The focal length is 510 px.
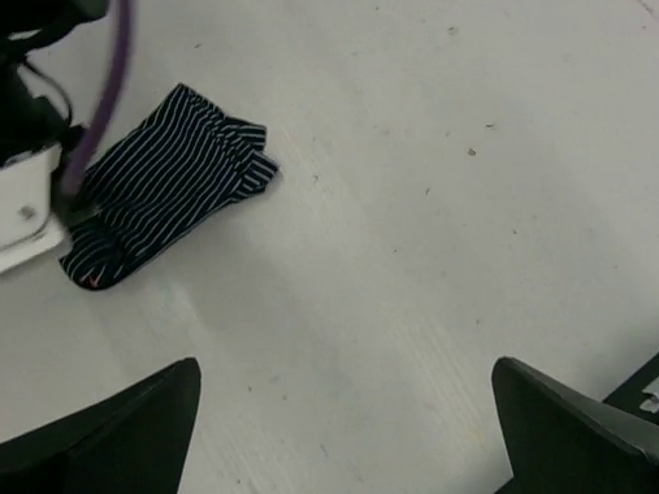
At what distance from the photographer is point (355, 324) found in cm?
38.2

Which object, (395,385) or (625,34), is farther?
(625,34)

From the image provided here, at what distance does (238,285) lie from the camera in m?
0.399

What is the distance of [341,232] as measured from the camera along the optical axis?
1.309 ft

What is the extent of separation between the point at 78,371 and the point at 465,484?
0.305 m

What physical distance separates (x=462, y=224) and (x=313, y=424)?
18.7 cm

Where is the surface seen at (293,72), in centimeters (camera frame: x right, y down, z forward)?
(-3.0, -14.5, 43.4)

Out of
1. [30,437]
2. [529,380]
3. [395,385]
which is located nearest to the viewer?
[30,437]

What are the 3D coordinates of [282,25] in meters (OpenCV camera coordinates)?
(-0.039, -0.188, 0.445)

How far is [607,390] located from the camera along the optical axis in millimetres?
352

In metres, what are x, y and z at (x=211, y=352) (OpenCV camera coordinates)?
(-0.090, 0.081, 0.390)

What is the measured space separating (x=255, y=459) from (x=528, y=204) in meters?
0.281

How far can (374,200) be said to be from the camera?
0.402 meters

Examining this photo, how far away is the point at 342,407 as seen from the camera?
370 millimetres

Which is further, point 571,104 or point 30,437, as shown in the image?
point 571,104

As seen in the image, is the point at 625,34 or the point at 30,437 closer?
the point at 30,437

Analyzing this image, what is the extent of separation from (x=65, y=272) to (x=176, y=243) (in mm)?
90

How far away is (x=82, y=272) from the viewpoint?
406mm

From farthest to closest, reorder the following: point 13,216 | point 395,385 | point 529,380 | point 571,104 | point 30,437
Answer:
point 571,104 → point 395,385 → point 13,216 → point 529,380 → point 30,437

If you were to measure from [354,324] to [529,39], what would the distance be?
0.272 meters

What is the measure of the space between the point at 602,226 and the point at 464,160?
11.5 cm

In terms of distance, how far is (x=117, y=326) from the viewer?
403 millimetres

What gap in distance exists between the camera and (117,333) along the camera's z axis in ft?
1.318
